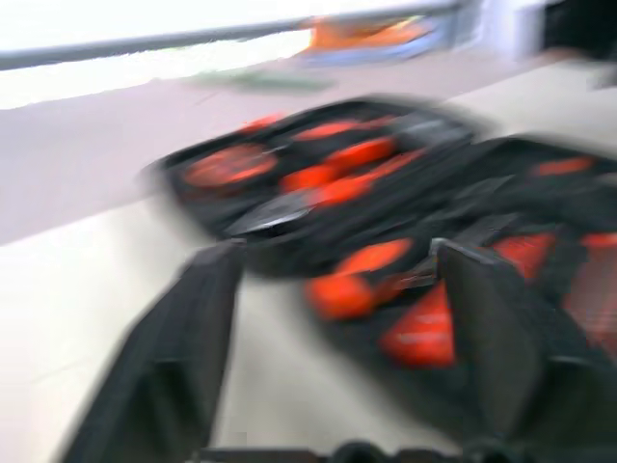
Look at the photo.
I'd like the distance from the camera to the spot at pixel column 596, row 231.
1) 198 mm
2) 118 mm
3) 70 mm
1)
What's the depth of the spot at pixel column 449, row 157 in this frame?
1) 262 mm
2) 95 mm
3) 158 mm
1)
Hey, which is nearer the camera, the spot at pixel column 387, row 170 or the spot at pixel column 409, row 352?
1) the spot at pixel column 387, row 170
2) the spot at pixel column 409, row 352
2)
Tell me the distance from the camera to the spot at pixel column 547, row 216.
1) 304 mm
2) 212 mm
2)
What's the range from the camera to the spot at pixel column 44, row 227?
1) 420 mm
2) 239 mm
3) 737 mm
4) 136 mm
2)
